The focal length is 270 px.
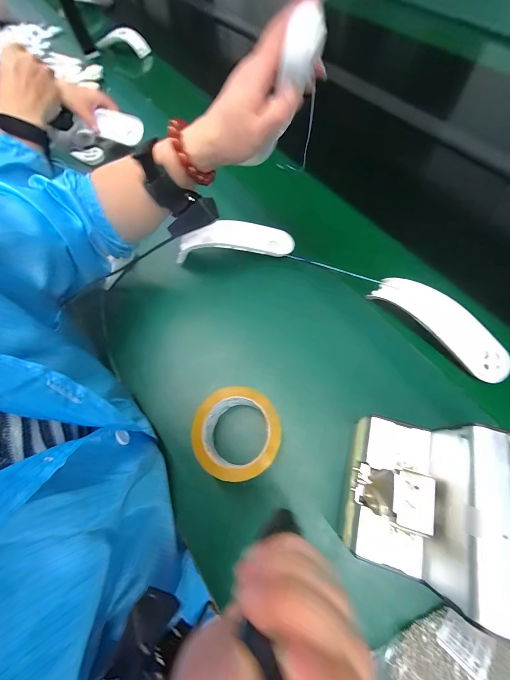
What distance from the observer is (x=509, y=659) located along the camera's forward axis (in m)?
0.234

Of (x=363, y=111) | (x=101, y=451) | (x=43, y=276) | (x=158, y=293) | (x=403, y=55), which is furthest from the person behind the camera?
(x=403, y=55)

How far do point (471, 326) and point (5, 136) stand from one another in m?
0.713

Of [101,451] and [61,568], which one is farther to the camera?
[101,451]

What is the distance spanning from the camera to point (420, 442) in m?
0.267

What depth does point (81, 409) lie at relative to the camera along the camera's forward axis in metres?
0.230

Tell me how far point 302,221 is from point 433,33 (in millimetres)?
732

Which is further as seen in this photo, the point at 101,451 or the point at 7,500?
the point at 101,451

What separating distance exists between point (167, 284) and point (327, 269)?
27.4 cm

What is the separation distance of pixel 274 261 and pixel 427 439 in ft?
1.087

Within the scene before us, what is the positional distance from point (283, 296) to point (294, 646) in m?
0.407

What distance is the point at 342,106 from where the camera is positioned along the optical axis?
0.644 m

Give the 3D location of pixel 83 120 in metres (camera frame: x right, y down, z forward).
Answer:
(-0.387, -0.497, 0.604)

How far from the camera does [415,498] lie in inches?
8.93

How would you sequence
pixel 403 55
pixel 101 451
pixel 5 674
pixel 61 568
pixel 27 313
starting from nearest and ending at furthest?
pixel 5 674
pixel 61 568
pixel 27 313
pixel 101 451
pixel 403 55

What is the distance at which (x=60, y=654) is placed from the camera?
0.166 meters

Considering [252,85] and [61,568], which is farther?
[252,85]

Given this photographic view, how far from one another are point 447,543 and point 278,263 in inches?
15.68

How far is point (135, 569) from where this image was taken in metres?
0.266

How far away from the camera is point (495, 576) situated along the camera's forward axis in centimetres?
18.6

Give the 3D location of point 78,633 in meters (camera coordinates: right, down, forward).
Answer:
(-0.117, 0.194, 0.177)

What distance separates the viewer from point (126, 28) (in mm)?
809

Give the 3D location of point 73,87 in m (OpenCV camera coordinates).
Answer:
(-0.368, -0.512, 0.542)
